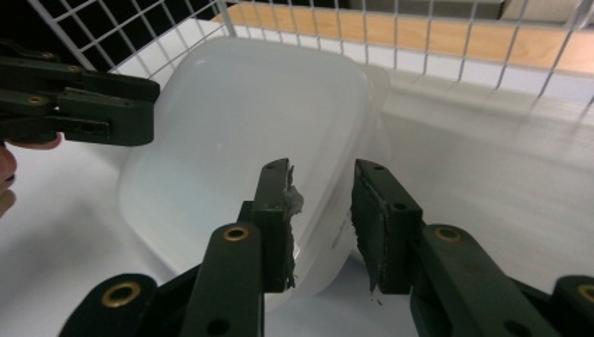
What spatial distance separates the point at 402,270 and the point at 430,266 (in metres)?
0.015

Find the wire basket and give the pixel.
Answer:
(419,28)

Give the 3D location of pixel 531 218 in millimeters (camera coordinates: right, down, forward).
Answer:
(117, 25, 150)

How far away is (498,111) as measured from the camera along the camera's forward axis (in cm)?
19.7

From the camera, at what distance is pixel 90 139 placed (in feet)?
0.499

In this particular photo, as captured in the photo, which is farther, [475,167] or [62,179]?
[62,179]

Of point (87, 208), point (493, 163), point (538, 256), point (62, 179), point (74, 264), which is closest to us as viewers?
point (538, 256)

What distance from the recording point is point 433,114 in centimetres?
20.9

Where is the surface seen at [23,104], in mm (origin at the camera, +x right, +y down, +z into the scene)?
(-118, -27, 131)

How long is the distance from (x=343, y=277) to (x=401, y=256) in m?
0.101

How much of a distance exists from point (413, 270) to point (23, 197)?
0.359 m

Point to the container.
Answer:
(245, 120)

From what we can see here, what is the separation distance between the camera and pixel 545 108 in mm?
190

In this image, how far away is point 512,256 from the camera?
14.1cm

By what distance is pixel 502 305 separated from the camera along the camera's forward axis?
48 mm

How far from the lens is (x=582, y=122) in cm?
17.7

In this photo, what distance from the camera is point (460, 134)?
0.193 meters

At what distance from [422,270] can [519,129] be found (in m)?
0.164

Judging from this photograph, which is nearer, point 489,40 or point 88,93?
point 88,93
